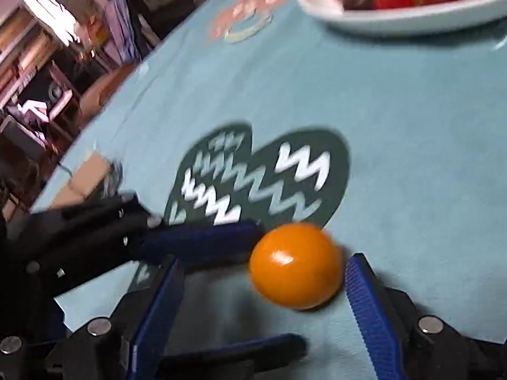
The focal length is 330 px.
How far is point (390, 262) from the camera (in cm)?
13.2
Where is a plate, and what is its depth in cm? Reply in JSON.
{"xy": [473, 11], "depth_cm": 15.7}
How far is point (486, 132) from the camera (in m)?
0.138
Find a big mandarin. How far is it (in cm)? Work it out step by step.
Pixel: (296, 263)
Endpoints: (268, 232), (324, 302)
Size in pixels = sqrt((324 - 268)**2 + (302 - 232)**2) = 90 px
Real size ~ 3.6 cm
Distance from the camera = focal length * real size / size in pixels = 330 * 3.6 / 90 = 13.2 cm
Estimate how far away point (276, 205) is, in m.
0.187
